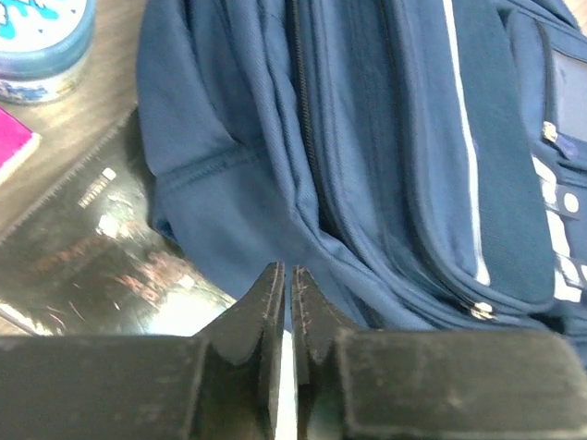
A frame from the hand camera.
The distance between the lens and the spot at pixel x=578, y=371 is 0.03 meters.
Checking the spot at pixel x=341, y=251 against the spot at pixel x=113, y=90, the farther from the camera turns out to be the spot at pixel x=113, y=90.
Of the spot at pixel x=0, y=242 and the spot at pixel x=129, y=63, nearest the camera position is the spot at pixel x=0, y=242.
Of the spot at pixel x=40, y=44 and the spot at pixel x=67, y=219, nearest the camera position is the spot at pixel x=40, y=44.
